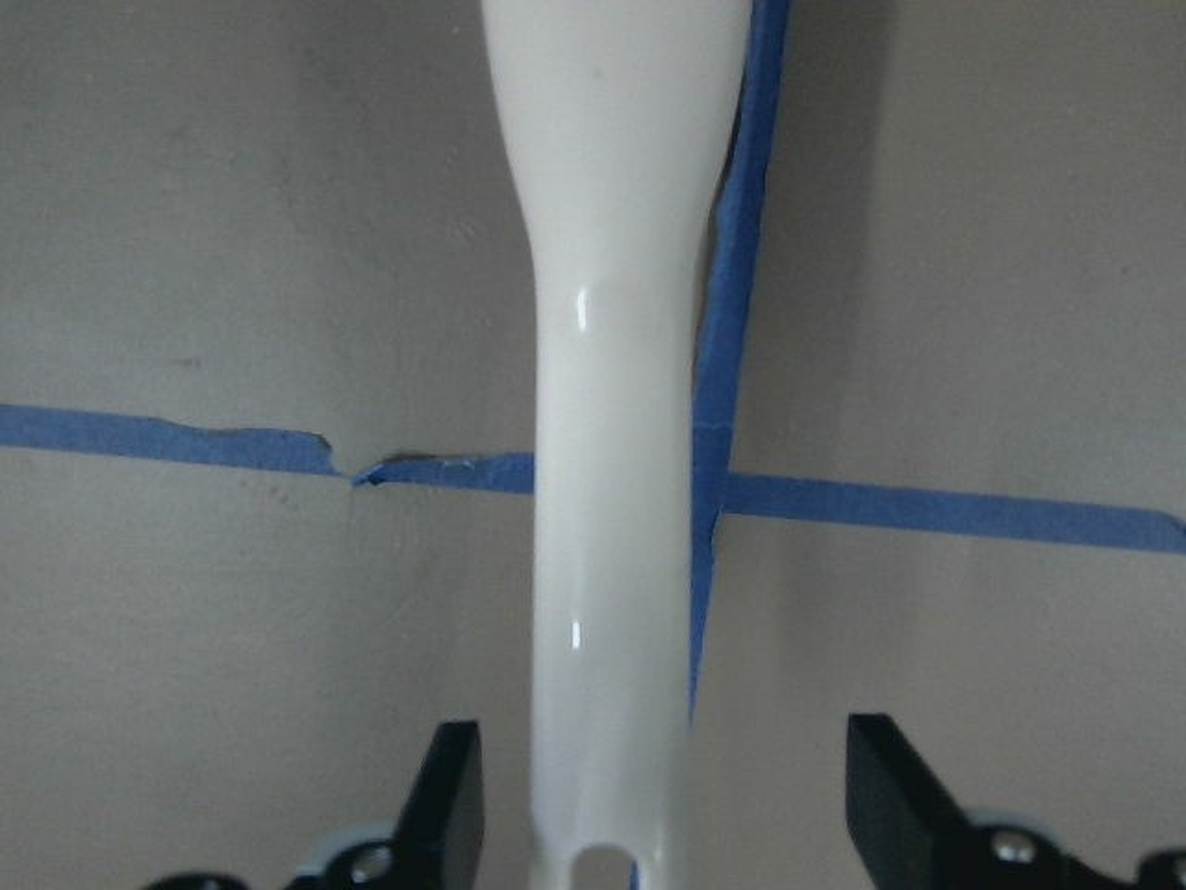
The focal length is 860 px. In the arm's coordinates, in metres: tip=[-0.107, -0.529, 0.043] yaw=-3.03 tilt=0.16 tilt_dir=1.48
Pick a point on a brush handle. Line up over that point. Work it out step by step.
Brush handle: pixel (616, 91)
Going straight down, the gripper lands at: (660, 757)
Offset right in the image ≈ -0.006 m
Offset up in the image ≈ 0.113 m
Image right, in the arm's axes = (cos(yaw), sin(yaw)) = (cos(-3.03), sin(-3.03)) = (-0.994, -0.111)
Image up, in the arm's axes = (-sin(yaw), cos(yaw)) = (0.111, -0.994)
Move = offset right × image right + offset up × image up = -0.006 × (-0.994, -0.111) + 0.113 × (0.111, -0.994) = (0.019, -0.112) m
Target = tip + move = (-0.107, -0.529) + (0.019, -0.112) = (-0.088, -0.641) m
Length of the move = √(0.019² + (-0.112)²) = 0.114 m
Already lined up (within 0.02 m)? 0.114 ≥ 0.02, so no
